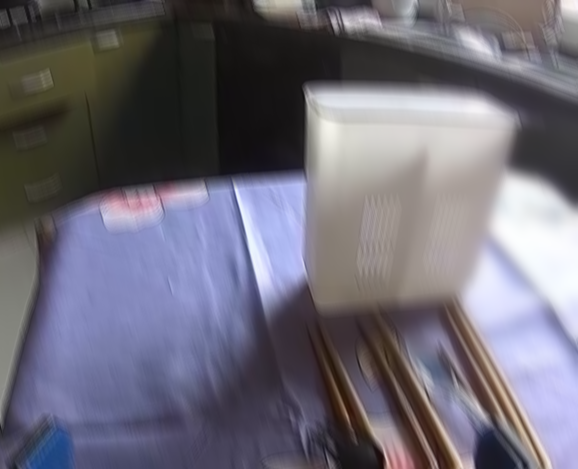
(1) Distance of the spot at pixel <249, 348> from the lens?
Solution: Around 33.4 cm
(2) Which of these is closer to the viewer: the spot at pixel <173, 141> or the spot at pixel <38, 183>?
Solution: The spot at pixel <38, 183>
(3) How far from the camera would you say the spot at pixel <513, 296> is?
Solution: Around 39.2 cm
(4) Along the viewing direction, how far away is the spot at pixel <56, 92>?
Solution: Around 148.9 cm
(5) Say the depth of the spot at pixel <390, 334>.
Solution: Around 34.4 cm
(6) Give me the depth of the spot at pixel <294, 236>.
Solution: Around 46.1 cm
